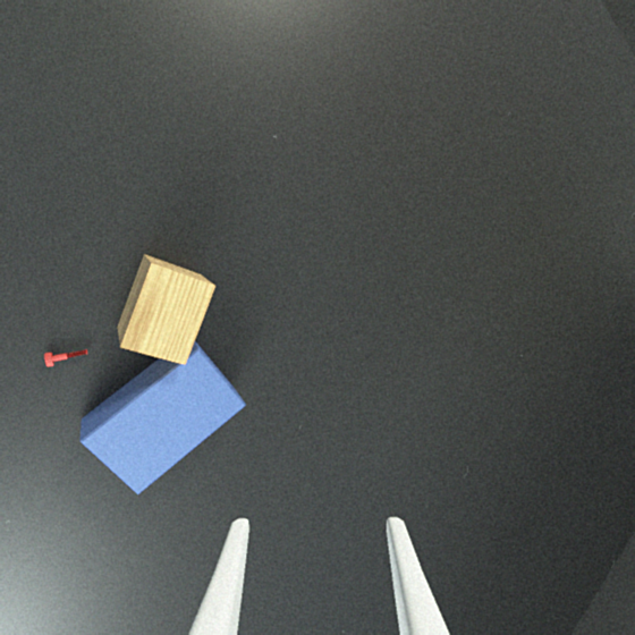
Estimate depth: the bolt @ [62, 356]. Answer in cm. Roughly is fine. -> 36
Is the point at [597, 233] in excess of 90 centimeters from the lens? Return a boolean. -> False
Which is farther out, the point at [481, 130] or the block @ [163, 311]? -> point at [481, 130]
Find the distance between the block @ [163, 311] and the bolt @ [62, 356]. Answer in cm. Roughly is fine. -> 9
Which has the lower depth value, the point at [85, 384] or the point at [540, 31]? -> point at [85, 384]
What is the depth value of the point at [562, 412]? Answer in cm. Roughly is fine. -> 60
